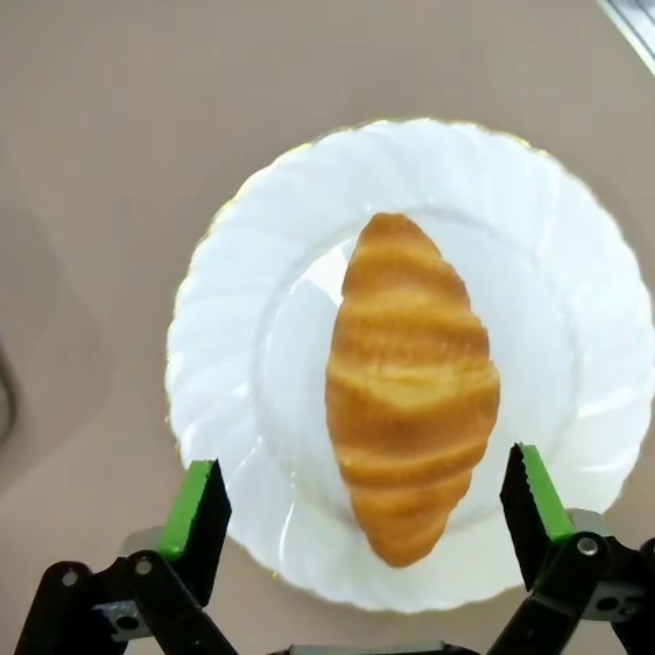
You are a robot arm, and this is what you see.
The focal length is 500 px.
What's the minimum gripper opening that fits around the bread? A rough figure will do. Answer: Around 7 cm
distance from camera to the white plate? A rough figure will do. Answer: Around 20 cm
